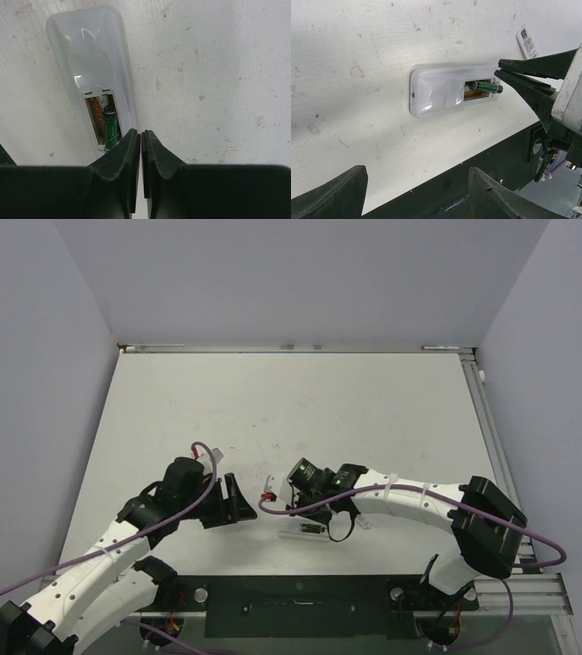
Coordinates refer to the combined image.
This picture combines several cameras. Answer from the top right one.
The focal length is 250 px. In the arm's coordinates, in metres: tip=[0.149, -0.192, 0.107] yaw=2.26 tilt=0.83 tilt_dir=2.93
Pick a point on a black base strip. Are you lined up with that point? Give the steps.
Black base strip: pixel (430, 197)
Spot straight below the gripper: (346, 126)
Gap right in the picture: about 0.101 m
Gap up in the picture: about -0.122 m
Picture right, in the arm's axes = (cos(yaw), sin(yaw)) = (cos(2.26), sin(2.26)) = (-0.636, 0.772)
Picture up, in the arm's axes = (-sin(yaw), cos(yaw)) = (-0.772, -0.636)
Move = gap right * picture right + gap up * picture up = 0.101 * (-0.636, 0.772) + (-0.122) * (-0.772, -0.636) = (0.030, 0.156) m
Goal = tip + move = (0.149, -0.192) + (0.030, 0.156) = (0.179, -0.036) m
Length of the move = sqrt(0.030^2 + 0.156^2) = 0.159 m
Lined up (within 0.02 m)? 0.159 >= 0.02, so no
